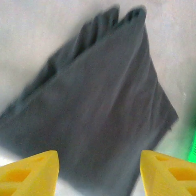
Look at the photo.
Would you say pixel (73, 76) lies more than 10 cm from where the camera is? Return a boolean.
true

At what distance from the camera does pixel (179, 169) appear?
7.0 cm

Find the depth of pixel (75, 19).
19.1 cm

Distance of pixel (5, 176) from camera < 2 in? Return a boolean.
false

